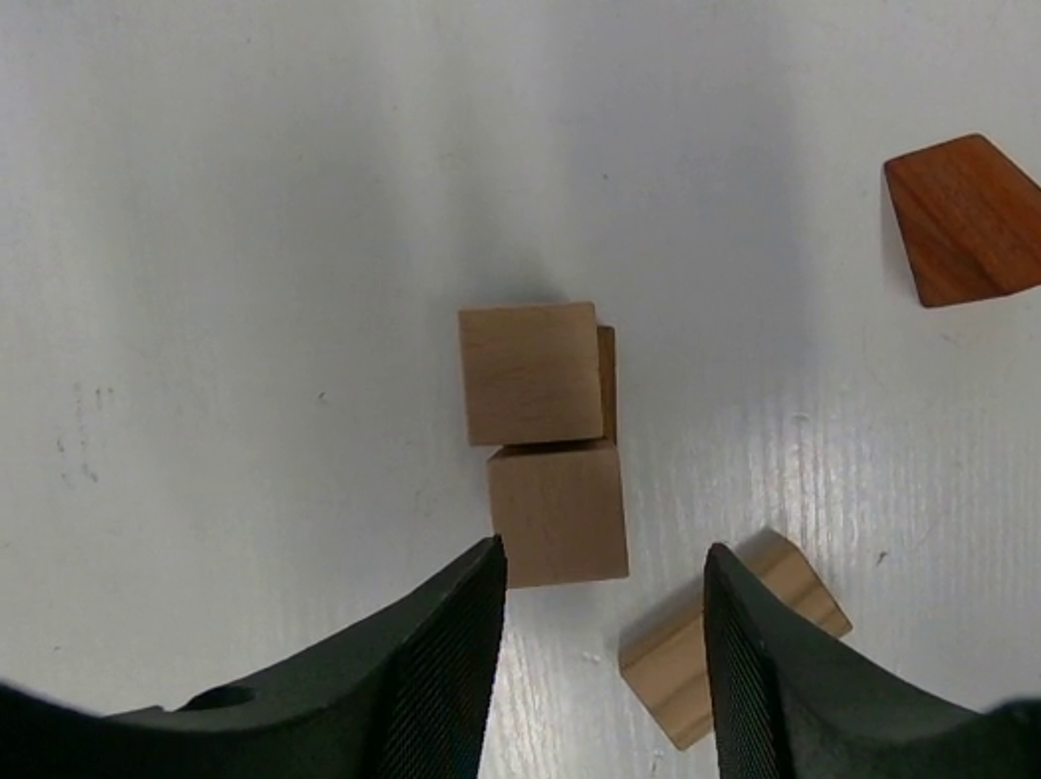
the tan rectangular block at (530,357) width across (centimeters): 2.9
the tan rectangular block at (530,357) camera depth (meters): 0.170
